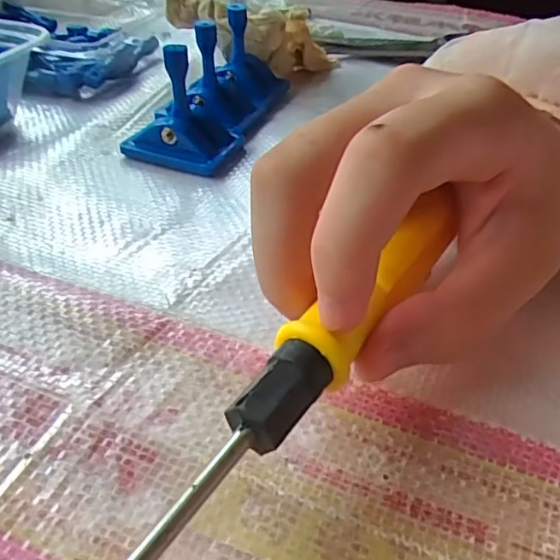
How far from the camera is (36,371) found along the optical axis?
152 mm

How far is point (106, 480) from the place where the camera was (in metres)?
0.129

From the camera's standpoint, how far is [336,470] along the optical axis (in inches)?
5.28

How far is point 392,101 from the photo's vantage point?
0.135m

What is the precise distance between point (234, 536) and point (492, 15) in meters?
0.447

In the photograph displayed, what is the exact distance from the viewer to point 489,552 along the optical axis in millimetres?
120

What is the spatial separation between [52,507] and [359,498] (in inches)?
2.53

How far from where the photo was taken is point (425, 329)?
13.3 centimetres

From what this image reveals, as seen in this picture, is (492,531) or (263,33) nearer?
(492,531)

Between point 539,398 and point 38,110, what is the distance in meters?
0.255

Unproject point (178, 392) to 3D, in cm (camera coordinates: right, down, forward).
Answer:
(-2.5, 2.8, 14.8)

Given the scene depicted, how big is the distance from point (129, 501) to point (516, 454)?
0.286 feet

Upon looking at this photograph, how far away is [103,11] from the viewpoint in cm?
42.0

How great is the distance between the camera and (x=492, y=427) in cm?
14.2

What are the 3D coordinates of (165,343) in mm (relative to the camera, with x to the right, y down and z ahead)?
(-31, 17, 161)

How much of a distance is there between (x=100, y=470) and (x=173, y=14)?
26.2 cm

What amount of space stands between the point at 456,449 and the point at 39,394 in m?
0.100

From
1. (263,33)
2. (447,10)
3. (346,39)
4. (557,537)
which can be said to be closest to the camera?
(557,537)

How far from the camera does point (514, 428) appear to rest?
0.143 m

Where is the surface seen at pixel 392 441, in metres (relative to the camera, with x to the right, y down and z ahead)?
(0.026, 0.038, 0.140)

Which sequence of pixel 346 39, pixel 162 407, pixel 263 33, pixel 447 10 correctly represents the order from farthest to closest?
pixel 447 10
pixel 346 39
pixel 263 33
pixel 162 407

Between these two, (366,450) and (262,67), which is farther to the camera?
(262,67)

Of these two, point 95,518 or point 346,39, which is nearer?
point 95,518
